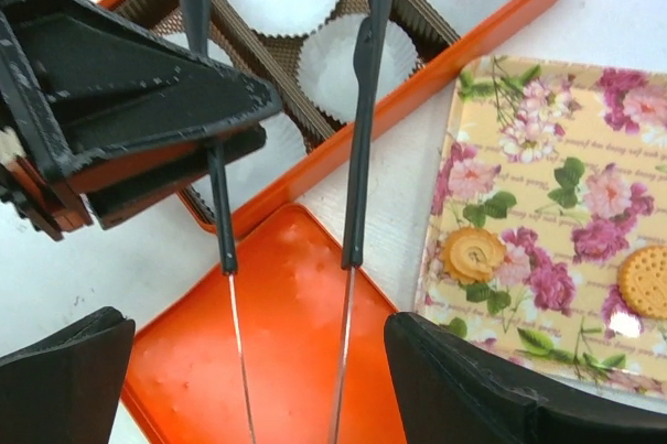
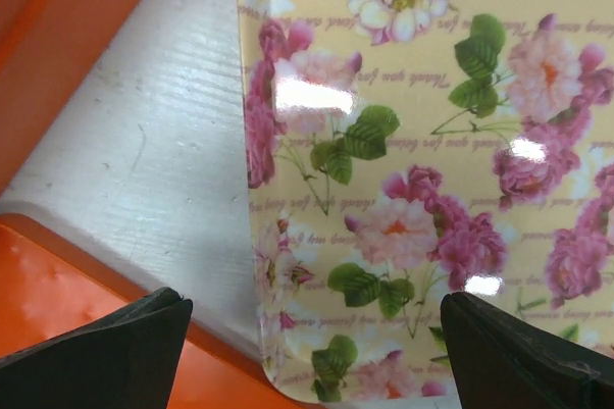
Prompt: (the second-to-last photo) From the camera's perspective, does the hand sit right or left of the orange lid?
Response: Right

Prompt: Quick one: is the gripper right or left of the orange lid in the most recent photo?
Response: Right

